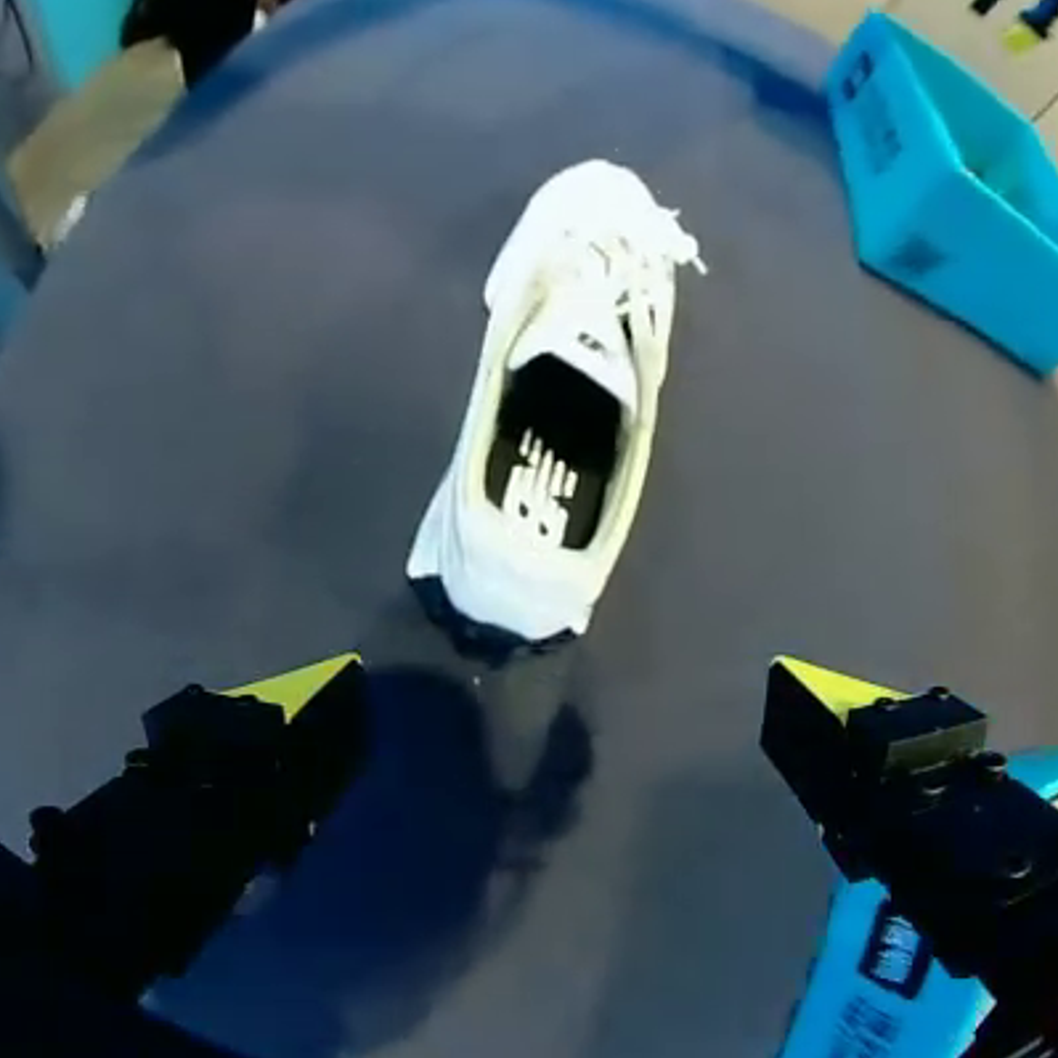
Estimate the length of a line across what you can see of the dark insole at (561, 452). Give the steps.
Physical size ~ 4.8 cm
Endpoints: (498, 437), (614, 466)
Size in pixels = sqrt((614 - 498)**2 + (466 - 437)**2) = 120 px
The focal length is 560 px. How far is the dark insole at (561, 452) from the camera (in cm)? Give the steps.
Distance from the camera = focal length * physical size / size in pixels = 560 * 4.8 / 120 = 22.4 cm
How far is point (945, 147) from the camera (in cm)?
31.2
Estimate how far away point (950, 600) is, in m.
0.337
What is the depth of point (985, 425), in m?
0.406
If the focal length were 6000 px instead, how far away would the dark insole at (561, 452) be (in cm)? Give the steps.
Distance from the camera = focal length * physical size / size in pixels = 6000 * 4.8 / 120 = 240.0 cm
